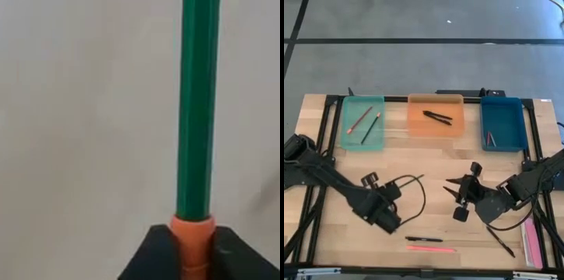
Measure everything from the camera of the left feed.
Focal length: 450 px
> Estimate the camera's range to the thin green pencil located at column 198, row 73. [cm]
Approximately 9.2 centimetres.
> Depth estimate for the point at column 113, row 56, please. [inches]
9.2 inches, roughly.
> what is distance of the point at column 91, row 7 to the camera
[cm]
Somewhere near 23.8 centimetres.
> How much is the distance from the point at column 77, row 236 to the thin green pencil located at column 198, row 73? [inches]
6.3 inches or so.
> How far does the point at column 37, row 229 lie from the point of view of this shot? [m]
I'd say 0.238 metres.
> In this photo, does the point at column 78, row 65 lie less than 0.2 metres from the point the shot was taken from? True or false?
False
